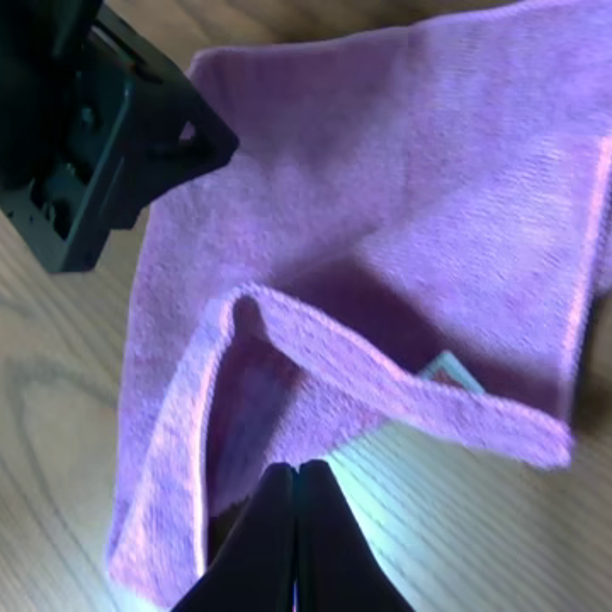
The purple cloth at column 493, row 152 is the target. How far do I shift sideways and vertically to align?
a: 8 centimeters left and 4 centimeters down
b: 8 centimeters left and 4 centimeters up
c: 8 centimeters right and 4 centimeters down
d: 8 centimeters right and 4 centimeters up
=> d
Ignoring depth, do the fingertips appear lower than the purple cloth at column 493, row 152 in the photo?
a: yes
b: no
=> a
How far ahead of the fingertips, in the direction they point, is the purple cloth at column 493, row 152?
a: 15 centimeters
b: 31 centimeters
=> a
